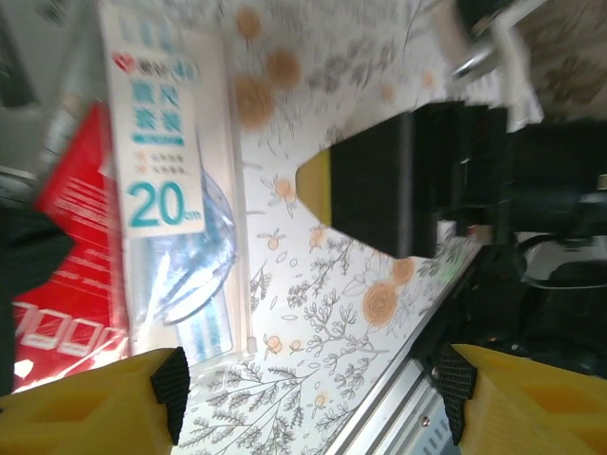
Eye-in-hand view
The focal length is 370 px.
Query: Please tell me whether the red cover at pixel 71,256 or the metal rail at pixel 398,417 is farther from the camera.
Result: The metal rail
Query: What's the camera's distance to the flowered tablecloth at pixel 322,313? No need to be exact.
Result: Approx. 0.30 m
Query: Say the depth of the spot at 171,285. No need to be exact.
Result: Approx. 0.22 m
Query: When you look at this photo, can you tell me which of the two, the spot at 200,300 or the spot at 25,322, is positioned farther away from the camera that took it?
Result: The spot at 200,300
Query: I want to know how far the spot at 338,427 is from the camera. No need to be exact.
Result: Approx. 0.31 m
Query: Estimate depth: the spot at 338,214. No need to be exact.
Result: Approx. 0.16 m
